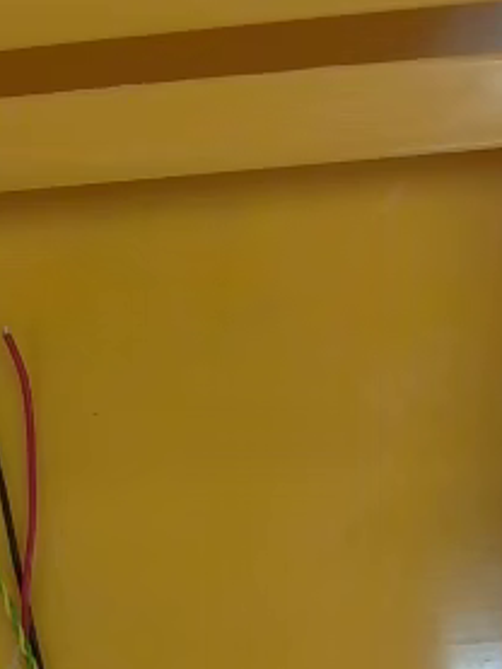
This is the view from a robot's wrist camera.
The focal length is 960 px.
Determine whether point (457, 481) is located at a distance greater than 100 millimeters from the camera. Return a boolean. True
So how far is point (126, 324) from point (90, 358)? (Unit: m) 0.012 meters
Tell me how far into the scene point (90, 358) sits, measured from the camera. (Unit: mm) 232 millimeters
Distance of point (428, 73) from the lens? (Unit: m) 0.161 meters
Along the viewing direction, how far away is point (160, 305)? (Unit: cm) 23.0 centimeters
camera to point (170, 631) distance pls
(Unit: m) 0.256 meters
